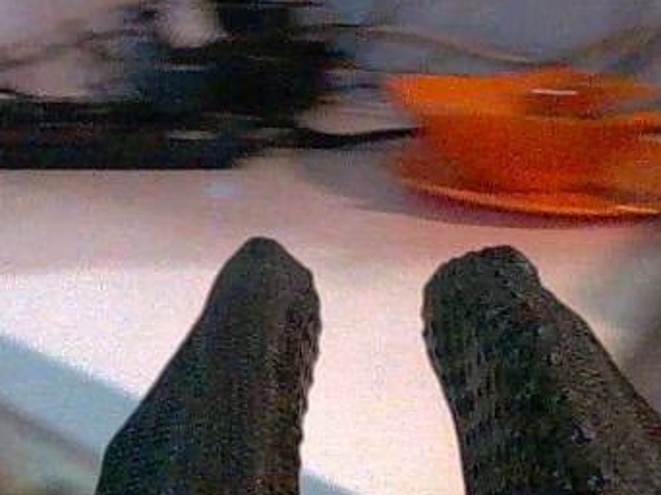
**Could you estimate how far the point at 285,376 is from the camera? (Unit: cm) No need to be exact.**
8 centimetres

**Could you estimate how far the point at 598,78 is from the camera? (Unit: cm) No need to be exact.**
54 centimetres

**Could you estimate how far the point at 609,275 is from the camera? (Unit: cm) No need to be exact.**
37 centimetres

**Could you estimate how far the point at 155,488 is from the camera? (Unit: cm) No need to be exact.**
6 centimetres

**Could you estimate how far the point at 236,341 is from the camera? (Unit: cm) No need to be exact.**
8 centimetres

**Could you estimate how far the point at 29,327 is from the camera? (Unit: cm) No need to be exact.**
33 centimetres

